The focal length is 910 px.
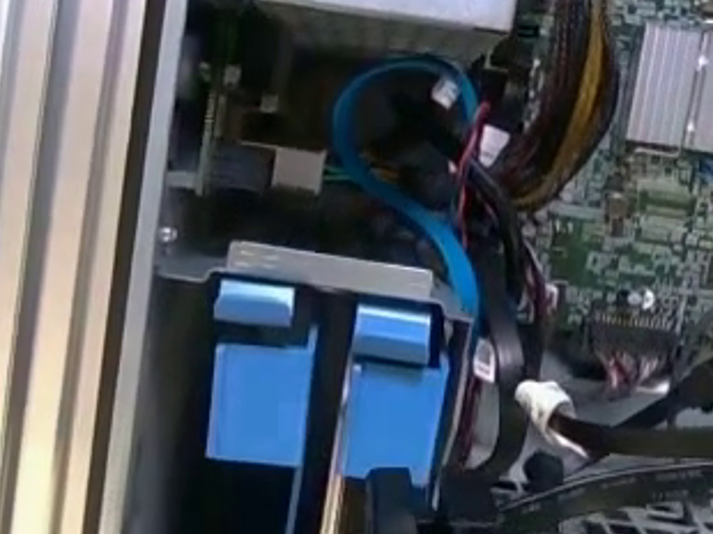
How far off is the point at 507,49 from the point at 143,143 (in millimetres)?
170

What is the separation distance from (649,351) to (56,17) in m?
0.251

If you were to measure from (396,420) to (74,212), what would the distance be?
19.5 centimetres

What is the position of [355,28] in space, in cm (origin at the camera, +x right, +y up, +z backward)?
(0.0, 5.2, -19.6)

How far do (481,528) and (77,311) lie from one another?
253 mm

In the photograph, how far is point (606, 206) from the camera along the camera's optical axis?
0.325 meters

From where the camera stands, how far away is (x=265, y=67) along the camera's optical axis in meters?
0.220

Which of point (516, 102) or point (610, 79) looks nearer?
point (610, 79)

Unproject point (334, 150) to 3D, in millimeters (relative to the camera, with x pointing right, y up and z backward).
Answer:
(-6, 33, -254)

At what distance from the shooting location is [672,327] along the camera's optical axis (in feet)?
1.090

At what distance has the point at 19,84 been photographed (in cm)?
33.9

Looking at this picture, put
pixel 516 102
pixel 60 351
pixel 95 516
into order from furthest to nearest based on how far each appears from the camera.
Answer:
pixel 60 351 > pixel 516 102 > pixel 95 516

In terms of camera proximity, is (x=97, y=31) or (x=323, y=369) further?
(x=97, y=31)

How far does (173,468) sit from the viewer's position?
0.263 meters

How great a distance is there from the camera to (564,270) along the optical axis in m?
0.330

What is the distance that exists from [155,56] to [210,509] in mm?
176

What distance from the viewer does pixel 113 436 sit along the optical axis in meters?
0.188

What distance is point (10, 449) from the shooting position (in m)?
0.360

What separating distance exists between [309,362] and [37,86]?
201 millimetres

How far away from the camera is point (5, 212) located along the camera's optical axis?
346 mm

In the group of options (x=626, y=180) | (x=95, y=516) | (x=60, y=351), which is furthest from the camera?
(x=60, y=351)

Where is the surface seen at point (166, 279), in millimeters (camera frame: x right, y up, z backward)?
(-41, -3, -195)

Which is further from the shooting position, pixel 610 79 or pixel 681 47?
pixel 681 47
